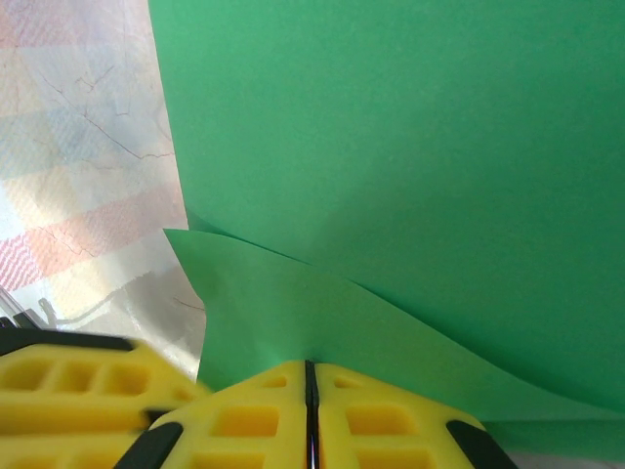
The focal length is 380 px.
Prompt: How much distance lies between the surface at (435,384) and the surface at (246,405), point to point?
(a) 0.016 metres (b) 0.023 metres (c) 0.034 metres (d) 0.011 metres
Response: c

Prompt: Does the camera see the surface at (241,36) at a greater distance than the surface at (49,151)?
(a) Yes (b) No
Response: b

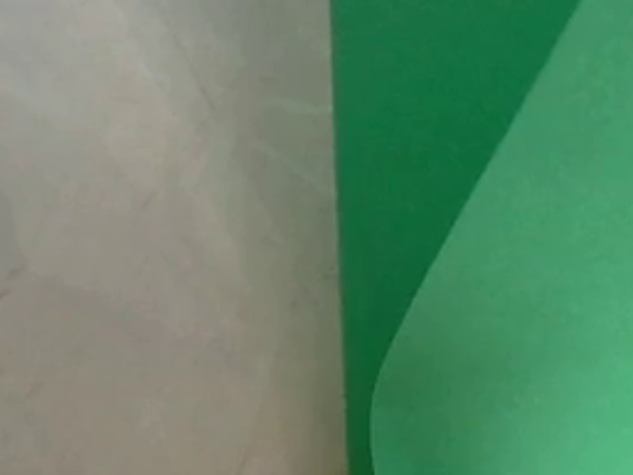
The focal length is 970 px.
Prompt: How much distance lies between the surface at (604,360) and the surface at (624,434), point to point?
(a) 0.010 metres (b) 0.022 metres
Response: a

Prompt: Does the camera see the surface at (331,75) at a greater distance than the surface at (604,360)?
(a) No (b) Yes
Response: a

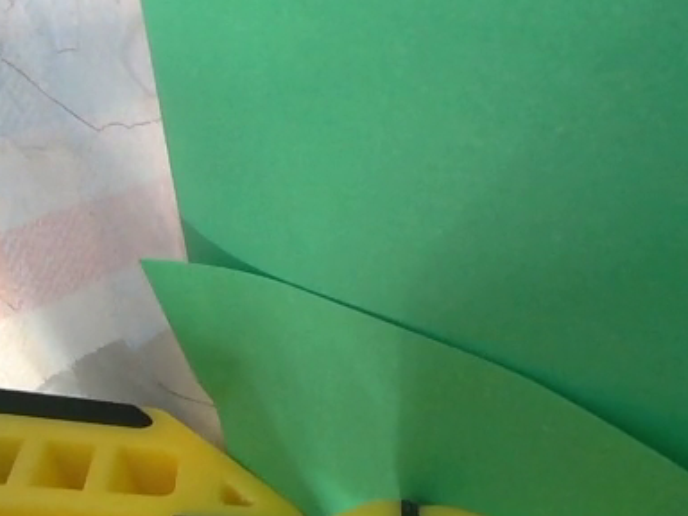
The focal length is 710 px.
Prompt: How much distance lies between the surface at (119,58) and the surface at (181,402), point to point?
(a) 0.131 metres (b) 0.062 metres
Response: b

Prompt: Does the camera see the surface at (219,282) at a greater distance than the surface at (498,434)?
(a) No (b) Yes
Response: b

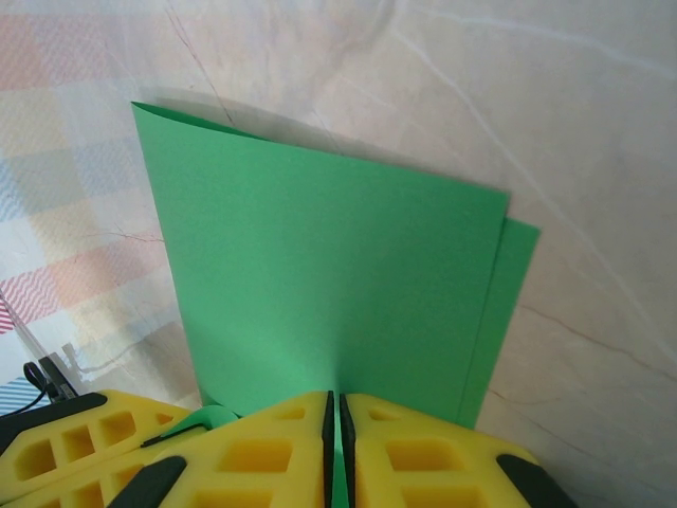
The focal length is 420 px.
Prompt: How much distance lies between the surface at (574,321) and the surface at (419,432), point to point?
(a) 0.032 metres (b) 0.058 metres
Response: a

Prompt: Does the camera see the surface at (183,266) at a greater distance than the surface at (419,432)?
(a) Yes (b) No
Response: a

